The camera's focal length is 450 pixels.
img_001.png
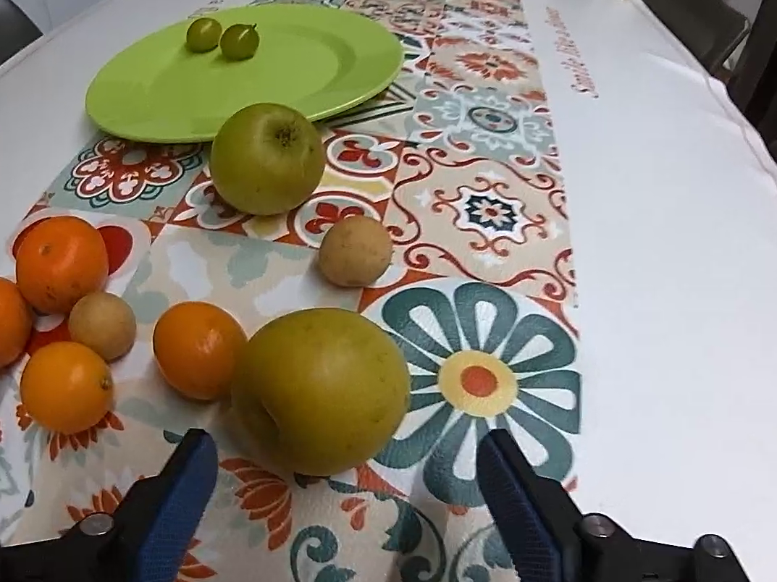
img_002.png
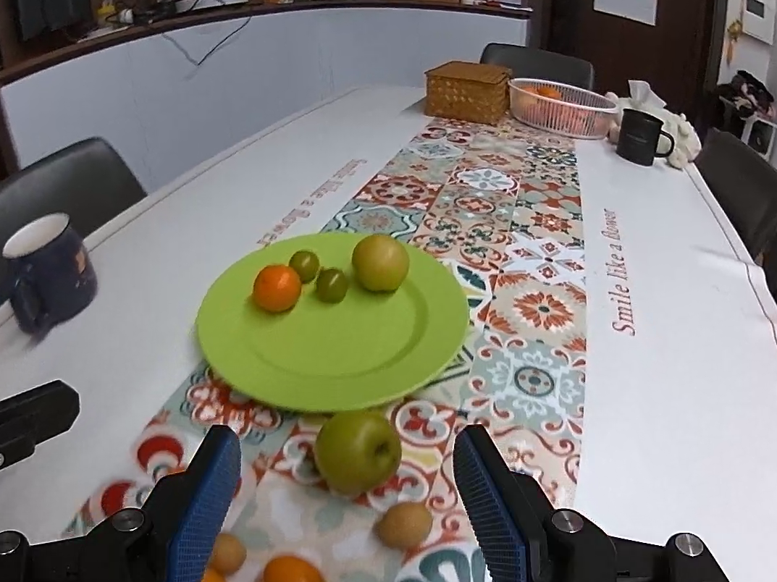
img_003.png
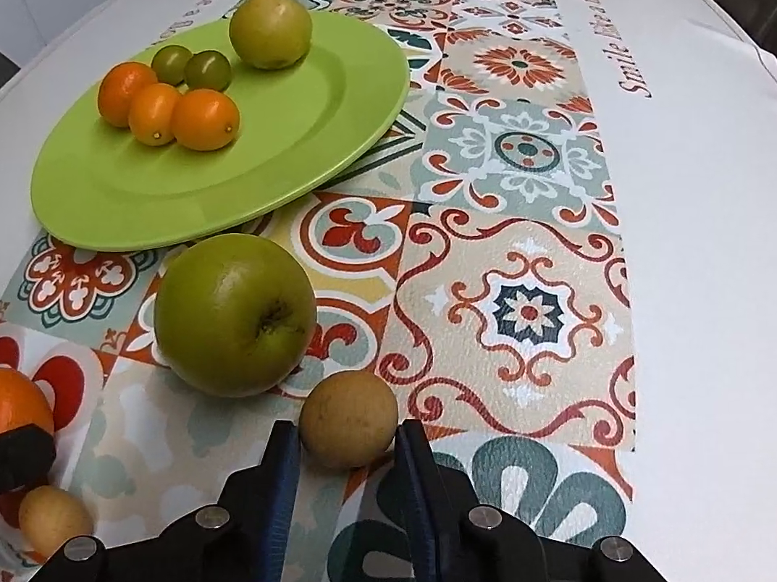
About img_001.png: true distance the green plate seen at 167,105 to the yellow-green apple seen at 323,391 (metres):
0.234
